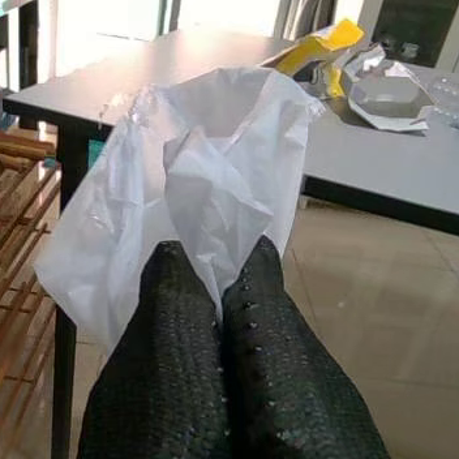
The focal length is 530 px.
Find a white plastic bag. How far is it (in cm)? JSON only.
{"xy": [200, 170], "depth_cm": 8.9}
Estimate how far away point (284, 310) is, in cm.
7.0
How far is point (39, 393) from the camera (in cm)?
103.5
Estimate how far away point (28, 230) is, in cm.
79.8
